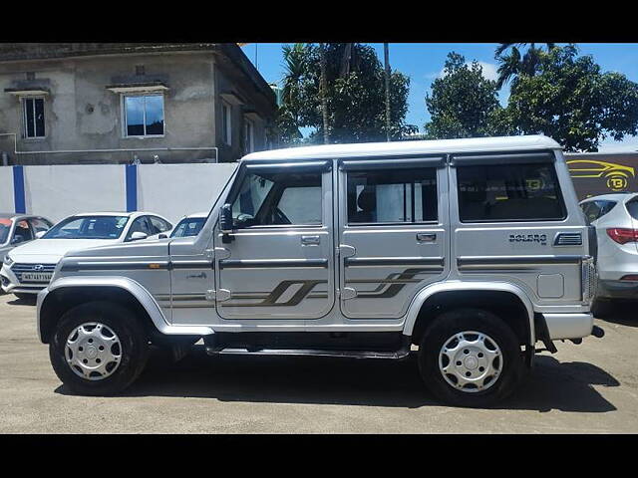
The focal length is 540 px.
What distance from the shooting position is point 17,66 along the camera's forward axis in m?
18.7

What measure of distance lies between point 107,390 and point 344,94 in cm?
1833

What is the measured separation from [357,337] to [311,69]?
19.9 meters

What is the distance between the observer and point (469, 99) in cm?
2919

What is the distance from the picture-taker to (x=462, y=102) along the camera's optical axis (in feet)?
96.0

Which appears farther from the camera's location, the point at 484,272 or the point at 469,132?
the point at 469,132

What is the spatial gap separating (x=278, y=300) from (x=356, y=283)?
2.23 feet

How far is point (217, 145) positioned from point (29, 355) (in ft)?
40.4

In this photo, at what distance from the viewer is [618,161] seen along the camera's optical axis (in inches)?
524

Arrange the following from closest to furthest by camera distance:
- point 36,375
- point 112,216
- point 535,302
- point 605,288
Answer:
point 535,302
point 36,375
point 605,288
point 112,216

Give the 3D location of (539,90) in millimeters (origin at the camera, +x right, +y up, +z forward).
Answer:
(8656, 5842, 21031)

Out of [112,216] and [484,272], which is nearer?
[484,272]

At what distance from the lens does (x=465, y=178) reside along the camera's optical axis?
4.44 m

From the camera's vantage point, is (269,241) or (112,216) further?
(112,216)

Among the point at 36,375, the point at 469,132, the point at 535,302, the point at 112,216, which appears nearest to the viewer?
the point at 535,302

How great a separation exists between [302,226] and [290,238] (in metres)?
0.15

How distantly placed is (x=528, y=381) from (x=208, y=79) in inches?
594

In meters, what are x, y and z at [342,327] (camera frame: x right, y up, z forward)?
(0.20, -0.74, 4.52)

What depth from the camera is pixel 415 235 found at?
442 centimetres

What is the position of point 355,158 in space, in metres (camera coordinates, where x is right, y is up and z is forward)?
(0.31, 0.68, 4.54)

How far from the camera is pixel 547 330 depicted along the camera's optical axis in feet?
14.0

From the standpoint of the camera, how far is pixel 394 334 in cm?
458

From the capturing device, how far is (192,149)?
57.7 feet
